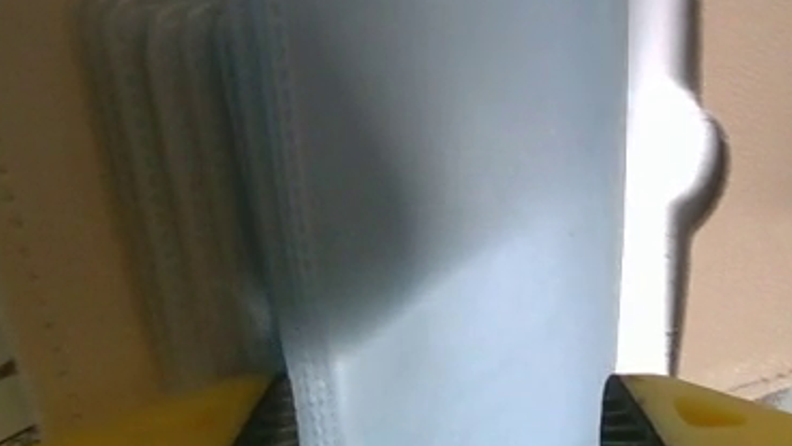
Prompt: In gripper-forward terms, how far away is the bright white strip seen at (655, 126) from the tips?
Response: 0.050 meters

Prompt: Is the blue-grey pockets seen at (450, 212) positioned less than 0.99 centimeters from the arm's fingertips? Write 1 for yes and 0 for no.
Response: 0

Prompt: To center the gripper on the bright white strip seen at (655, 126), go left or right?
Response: right

